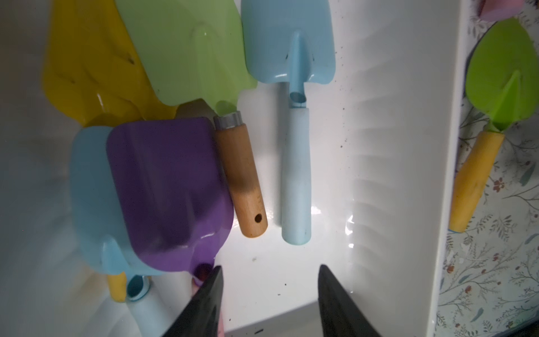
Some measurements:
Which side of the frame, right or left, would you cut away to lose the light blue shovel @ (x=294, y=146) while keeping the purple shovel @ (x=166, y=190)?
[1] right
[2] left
1
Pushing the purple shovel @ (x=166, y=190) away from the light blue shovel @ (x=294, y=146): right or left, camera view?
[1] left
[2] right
1
